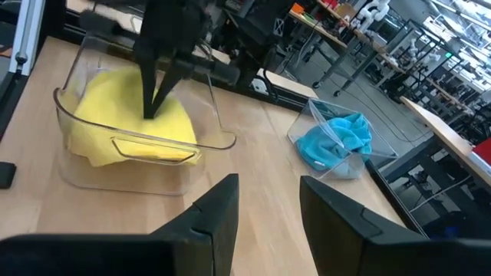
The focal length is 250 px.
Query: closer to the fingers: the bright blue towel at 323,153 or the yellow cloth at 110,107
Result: The yellow cloth.
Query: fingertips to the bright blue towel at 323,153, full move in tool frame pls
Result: 148 mm right; 157 mm down; 382 mm forward.
